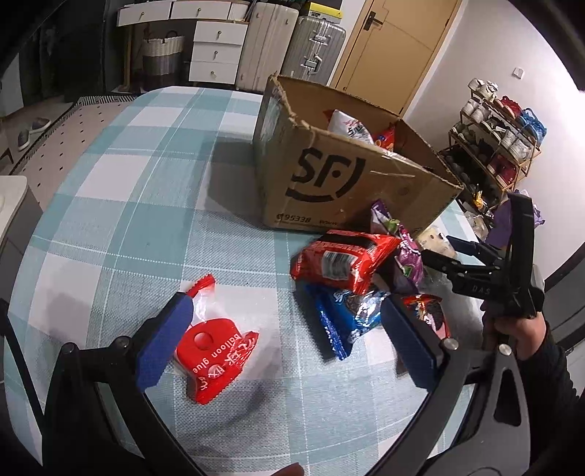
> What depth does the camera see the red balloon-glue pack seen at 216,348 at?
0.139 m.
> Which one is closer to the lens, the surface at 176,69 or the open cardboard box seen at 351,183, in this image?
The open cardboard box seen at 351,183.
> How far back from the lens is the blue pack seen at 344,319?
0.185 m.
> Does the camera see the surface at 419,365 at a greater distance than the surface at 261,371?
No.
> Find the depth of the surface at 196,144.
0.312 m.
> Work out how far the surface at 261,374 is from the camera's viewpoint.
0.160 m.
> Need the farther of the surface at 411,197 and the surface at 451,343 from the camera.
The surface at 411,197.
